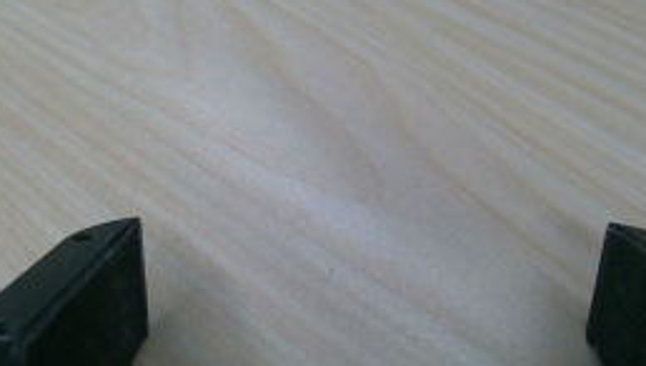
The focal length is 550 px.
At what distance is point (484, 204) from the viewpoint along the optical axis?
0.377ft

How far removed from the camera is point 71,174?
0.118m

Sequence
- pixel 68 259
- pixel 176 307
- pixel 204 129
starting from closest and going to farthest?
pixel 68 259
pixel 176 307
pixel 204 129

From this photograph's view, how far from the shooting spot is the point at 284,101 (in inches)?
5.07

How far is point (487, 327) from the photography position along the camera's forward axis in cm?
10.1

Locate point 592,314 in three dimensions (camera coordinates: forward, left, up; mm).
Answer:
(99, -49, -24)

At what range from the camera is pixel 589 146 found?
0.403 feet

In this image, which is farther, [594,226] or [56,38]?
[56,38]

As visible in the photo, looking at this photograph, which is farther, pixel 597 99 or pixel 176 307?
pixel 597 99

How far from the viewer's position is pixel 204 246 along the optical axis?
0.358 ft

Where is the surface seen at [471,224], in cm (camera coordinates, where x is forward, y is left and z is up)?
(11.2, -3.1, -0.9)

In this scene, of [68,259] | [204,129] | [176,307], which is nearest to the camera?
[68,259]

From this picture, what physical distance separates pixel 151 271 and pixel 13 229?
0.103 ft

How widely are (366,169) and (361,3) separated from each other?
5.2 centimetres

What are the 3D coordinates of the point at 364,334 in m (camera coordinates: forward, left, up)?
(0.100, -0.008, -0.028)

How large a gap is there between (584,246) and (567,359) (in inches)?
0.95

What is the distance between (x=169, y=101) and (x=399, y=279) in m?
0.067

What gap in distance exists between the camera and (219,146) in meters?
0.122

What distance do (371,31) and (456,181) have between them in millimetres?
48

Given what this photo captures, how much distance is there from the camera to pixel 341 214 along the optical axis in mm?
113

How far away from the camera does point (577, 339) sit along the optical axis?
100 mm

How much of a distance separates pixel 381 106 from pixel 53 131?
0.248ft
